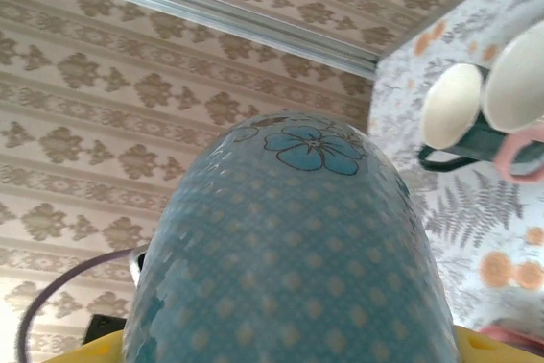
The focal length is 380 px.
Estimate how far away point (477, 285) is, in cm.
42.7
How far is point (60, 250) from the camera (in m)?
0.672
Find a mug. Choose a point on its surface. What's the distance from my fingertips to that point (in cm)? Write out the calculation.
Where the fingertips would meet: at (285, 351), depth ≈ 9.3 cm
Mug: at (534, 86), depth ≈ 30.4 cm
Ahead = object depth − fingertip depth = 30.4 − 9.3 = 21.1 cm
Right of the fingertips ≈ 20.7 cm
Down from the fingertips ≈ -13.6 cm
Distance = √(ahead² + right² + down²) = √(21.1² + 20.7² + (-13.6)²) = 32.5 cm
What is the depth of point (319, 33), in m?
0.777
